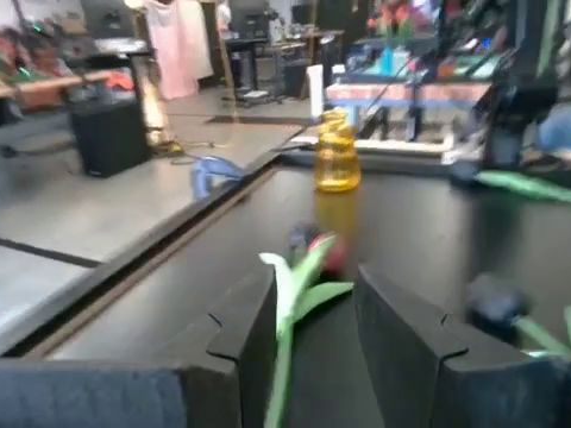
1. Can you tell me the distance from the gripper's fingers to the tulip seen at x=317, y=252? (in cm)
25 cm.
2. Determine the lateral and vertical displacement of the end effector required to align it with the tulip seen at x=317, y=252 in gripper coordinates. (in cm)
Right by 2 cm; down by 10 cm.
